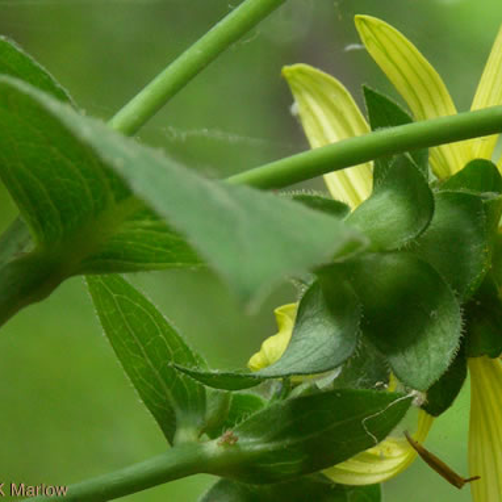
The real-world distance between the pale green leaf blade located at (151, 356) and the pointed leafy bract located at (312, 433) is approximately 0.028 meters.
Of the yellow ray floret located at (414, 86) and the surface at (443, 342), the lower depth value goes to the surface at (443, 342).
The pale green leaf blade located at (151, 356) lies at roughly 0.173 meters from the camera.
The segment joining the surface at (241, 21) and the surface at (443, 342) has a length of 0.047 meters.
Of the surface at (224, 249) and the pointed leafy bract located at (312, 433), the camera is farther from the pointed leafy bract located at (312, 433).
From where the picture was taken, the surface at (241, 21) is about 0.158 meters away.
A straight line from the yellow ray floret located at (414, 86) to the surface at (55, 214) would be 0.065 meters long.
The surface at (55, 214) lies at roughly 0.142 meters from the camera.
